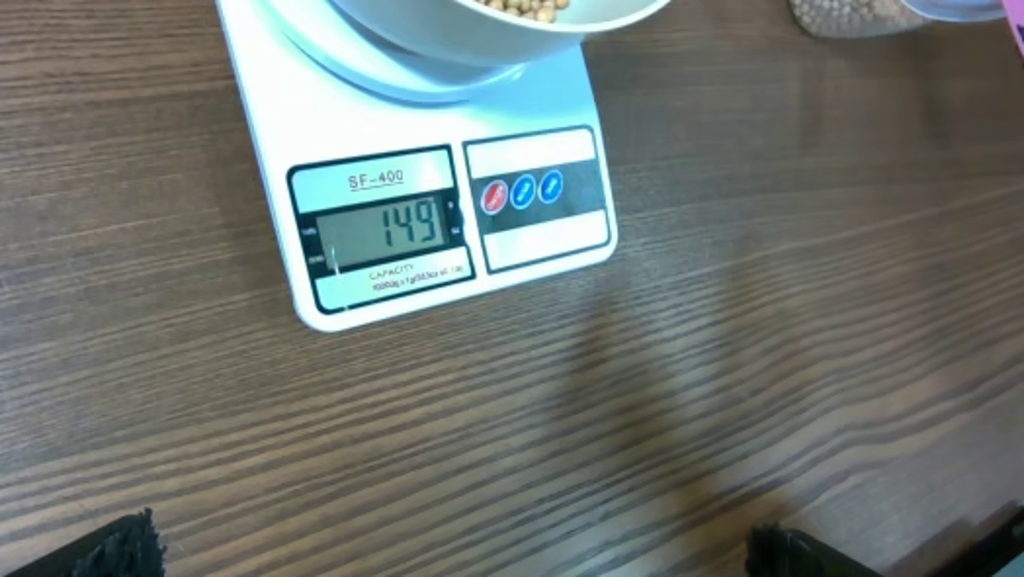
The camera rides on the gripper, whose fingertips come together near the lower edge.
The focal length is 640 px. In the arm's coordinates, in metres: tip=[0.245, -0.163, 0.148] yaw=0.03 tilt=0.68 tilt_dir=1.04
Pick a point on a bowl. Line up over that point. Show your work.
Bowl: pixel (405, 6)
Where the gripper would land: (300, 459)
Gap right in the picture ≈ 0.011 m
Gap up in the picture ≈ 0.137 m
Picture right, in the arm's axes = (cos(yaw), sin(yaw)) = (cos(0.03), sin(0.03)) = (1.000, 0.030)
Picture up, in the arm's axes = (-sin(yaw), cos(yaw)) = (-0.030, 1.000)
Move = gap right * picture right + gap up * picture up = 0.011 * (1.000, 0.030) + 0.137 * (-0.030, 1.000) = (0.007, 0.137) m
New position = tip + move = (0.245, -0.163) + (0.007, 0.137) = (0.252, -0.026) m
Distance to move = sqrt(0.007^2 + 0.137^2) = 0.137 m
Lined up already (within 0.02 m)? 0.137 >= 0.02, so no
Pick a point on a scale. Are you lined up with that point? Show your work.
Scale: pixel (436, 165)
Where the gripper would land: (300, 459)
Gap right in the picture ≈ 0.044 m
Gap up in the picture ≈ 0.116 m
Picture right, in the arm's axes = (cos(yaw), sin(yaw)) = (cos(0.03), sin(0.03)) = (1.000, 0.030)
Picture up, in the arm's axes = (-sin(yaw), cos(yaw)) = (-0.030, 1.000)
Move = gap right * picture right + gap up * picture up = 0.044 * (1.000, 0.030) + 0.116 * (-0.030, 1.000) = (0.041, 0.117) m
New position = tip + move = (0.245, -0.163) + (0.041, 0.117) = (0.286, -0.046) m
Distance to move = sqrt(0.041^2 + 0.117^2) = 0.124 m
Lined up (within 0.02 m)? 0.124 >= 0.02, so no
